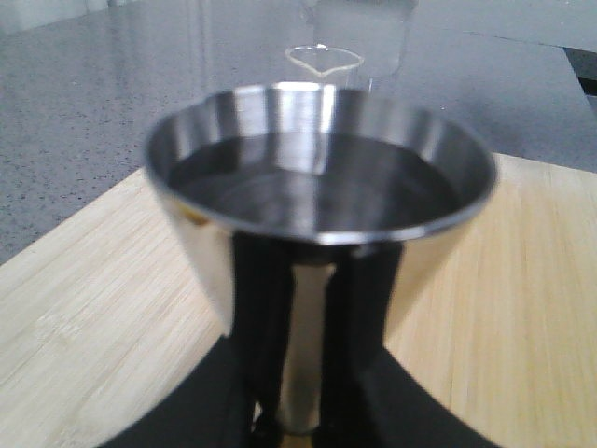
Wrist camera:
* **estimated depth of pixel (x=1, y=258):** 0.23 metres.
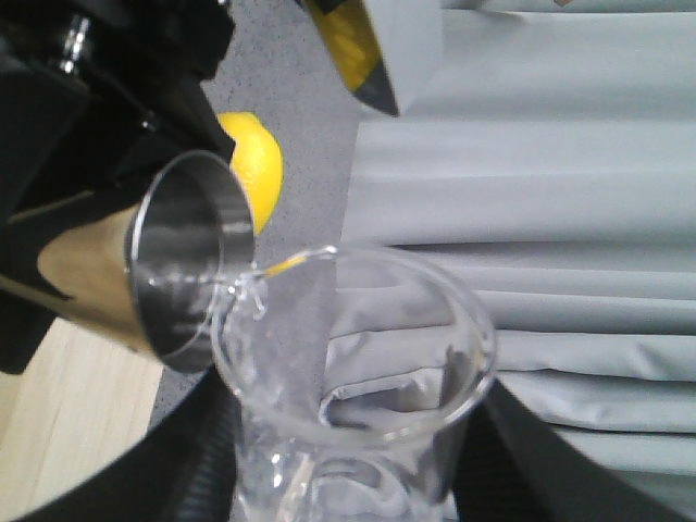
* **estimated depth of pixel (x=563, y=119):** 0.70 metres.
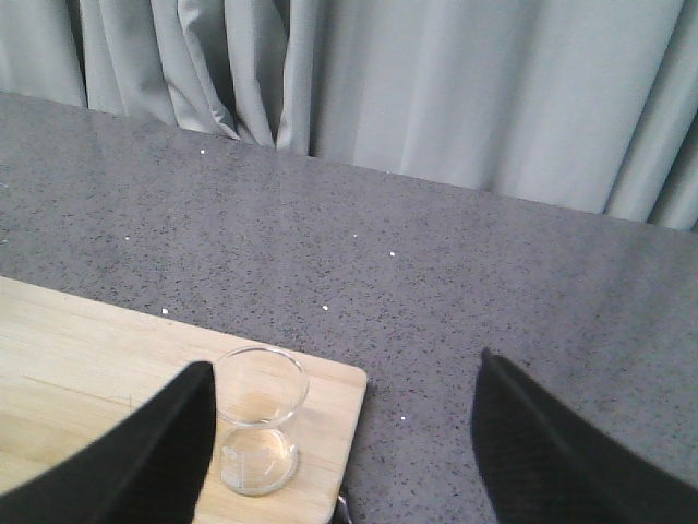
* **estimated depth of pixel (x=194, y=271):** 0.44 metres.
